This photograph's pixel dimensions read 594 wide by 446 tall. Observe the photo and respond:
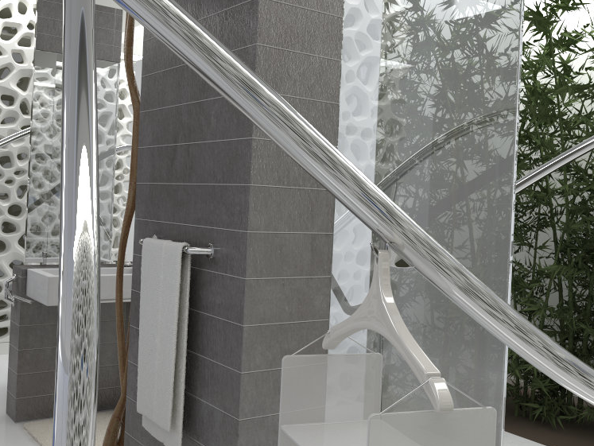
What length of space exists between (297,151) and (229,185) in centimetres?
103

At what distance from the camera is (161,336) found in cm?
224

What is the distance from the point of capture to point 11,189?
238 inches

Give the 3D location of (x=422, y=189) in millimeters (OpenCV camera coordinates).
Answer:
(427, -114, 2403)

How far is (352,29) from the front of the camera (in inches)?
86.0

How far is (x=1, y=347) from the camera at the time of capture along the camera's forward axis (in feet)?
20.0

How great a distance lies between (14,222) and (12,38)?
5.23ft

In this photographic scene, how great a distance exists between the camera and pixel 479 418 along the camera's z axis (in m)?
1.02

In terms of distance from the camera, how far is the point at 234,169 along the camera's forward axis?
6.77 feet

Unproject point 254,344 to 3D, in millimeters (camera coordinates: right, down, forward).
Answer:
(-121, 348, 2029)

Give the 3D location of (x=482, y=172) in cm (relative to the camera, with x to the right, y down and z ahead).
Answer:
(68, -19, 258)

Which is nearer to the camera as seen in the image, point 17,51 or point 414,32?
point 414,32

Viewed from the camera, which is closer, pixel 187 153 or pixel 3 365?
pixel 187 153

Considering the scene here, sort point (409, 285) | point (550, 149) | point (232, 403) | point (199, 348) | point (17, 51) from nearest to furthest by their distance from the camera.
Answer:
point (232, 403) < point (199, 348) < point (409, 285) < point (550, 149) < point (17, 51)

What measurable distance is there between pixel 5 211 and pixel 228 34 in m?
4.58

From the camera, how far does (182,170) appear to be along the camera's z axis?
7.65 feet

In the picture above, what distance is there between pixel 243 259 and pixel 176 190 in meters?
0.49

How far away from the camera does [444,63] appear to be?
7.99 ft

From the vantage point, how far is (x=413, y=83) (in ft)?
7.71

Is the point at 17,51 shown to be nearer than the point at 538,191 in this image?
No

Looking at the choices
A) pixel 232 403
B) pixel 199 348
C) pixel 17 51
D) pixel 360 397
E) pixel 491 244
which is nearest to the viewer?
pixel 360 397

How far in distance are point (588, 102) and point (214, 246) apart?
4470 mm

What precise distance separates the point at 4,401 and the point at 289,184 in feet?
9.97
